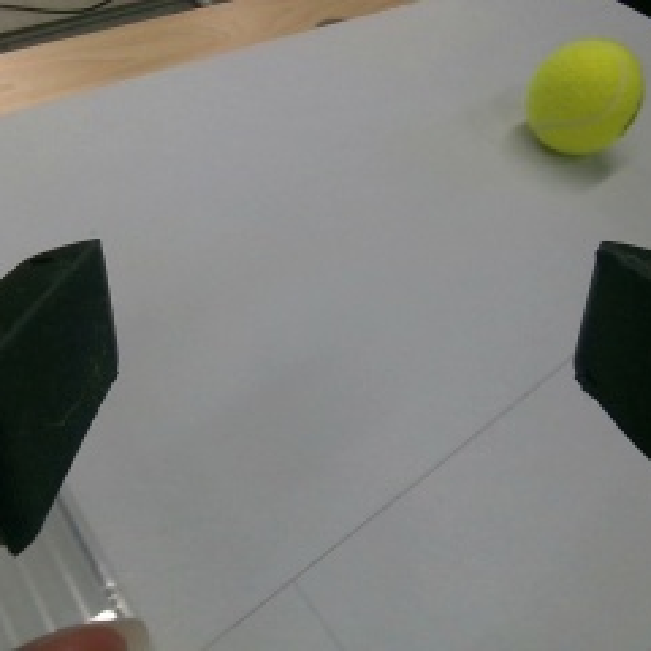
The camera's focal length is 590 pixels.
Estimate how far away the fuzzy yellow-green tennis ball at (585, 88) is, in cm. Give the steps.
Actual size ~ 6.5 cm
Edge pixels: (585, 39), (585, 153)
Size in pixels = 153 - 39 = 114 px
Distance = focal length * actual size / size in pixels = 590 * 6.5 / 114 = 33.6 cm
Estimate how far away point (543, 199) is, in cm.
34.6
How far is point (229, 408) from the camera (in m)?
0.24
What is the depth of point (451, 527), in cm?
21.8
